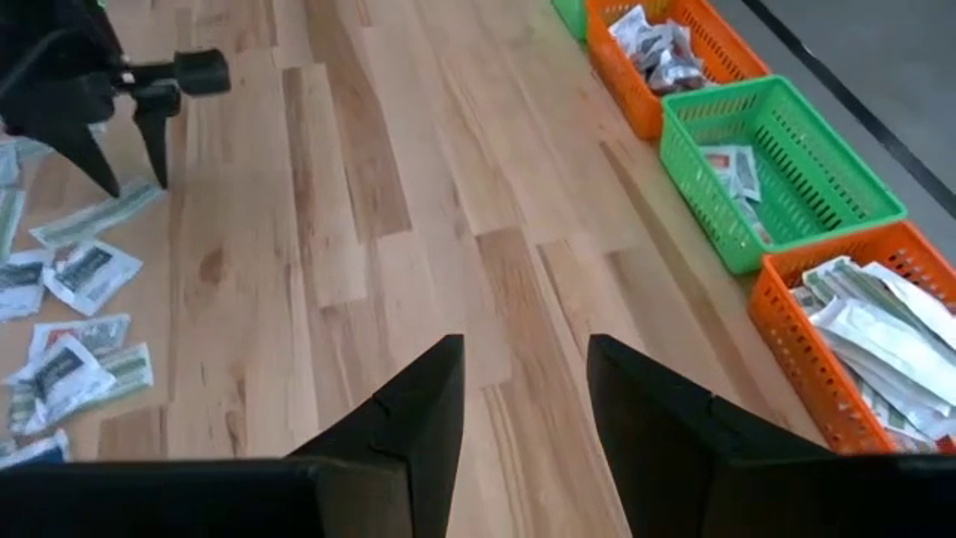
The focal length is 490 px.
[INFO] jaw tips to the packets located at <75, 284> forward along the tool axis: 8.8 in
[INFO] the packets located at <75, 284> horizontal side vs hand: left
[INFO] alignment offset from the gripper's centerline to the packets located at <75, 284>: 12.2 in to the left, 3.0 in down
